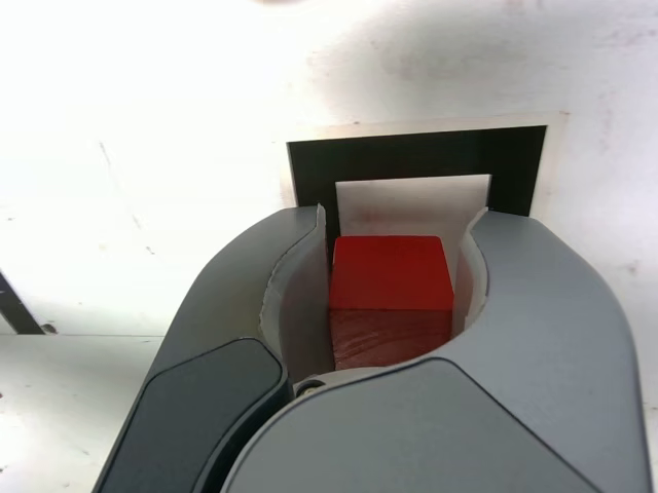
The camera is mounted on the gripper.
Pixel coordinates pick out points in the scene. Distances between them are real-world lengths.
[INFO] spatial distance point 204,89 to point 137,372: 7.5 inches
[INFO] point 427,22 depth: 5.2 inches
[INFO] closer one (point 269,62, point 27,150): point 269,62
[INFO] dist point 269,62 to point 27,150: 4.6 inches
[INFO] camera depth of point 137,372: 10.1 inches
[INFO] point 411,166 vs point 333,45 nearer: point 333,45
